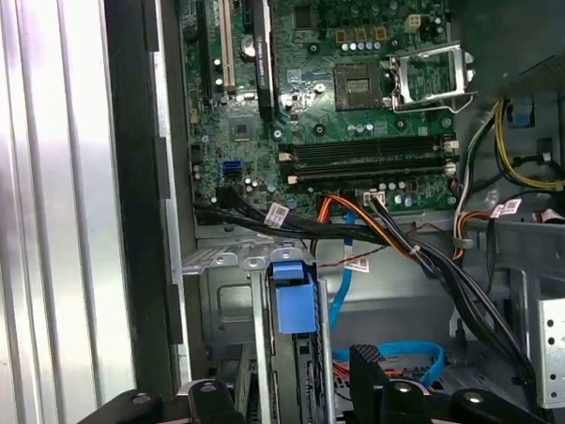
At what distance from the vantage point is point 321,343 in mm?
217

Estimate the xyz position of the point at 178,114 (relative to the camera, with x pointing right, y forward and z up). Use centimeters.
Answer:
(-8.8, 31.5, 8.2)

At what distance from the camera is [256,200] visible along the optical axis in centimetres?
34.4

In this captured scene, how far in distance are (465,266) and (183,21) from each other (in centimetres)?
33.6

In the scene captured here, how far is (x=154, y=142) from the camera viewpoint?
189mm

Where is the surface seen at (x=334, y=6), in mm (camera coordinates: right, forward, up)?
(48, 346, 191)

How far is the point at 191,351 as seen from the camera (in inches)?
8.06

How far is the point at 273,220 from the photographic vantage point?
27.8 centimetres

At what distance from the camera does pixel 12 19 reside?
0.36 metres

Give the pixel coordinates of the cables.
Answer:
(418, 249)

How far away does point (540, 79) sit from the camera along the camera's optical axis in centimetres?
28.4

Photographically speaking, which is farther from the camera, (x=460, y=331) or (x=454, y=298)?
(x=460, y=331)

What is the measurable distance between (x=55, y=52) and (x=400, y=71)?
0.33 meters

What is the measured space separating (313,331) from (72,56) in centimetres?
34.5

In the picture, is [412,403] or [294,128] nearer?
[412,403]

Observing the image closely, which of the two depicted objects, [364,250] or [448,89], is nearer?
[364,250]

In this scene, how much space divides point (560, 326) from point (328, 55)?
275 millimetres

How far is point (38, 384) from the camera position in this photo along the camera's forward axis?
1.177 ft
